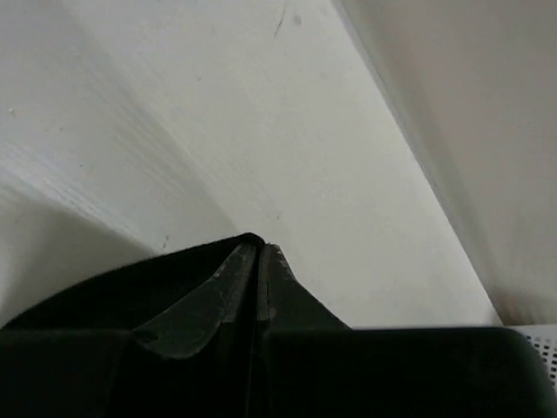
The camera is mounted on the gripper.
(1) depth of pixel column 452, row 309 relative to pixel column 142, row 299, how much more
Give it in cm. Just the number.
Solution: 35.0
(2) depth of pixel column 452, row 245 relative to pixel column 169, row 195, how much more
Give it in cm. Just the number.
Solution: 31.4
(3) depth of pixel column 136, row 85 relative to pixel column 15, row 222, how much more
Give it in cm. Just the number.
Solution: 4.0
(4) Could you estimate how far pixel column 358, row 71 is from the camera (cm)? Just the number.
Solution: 38.5
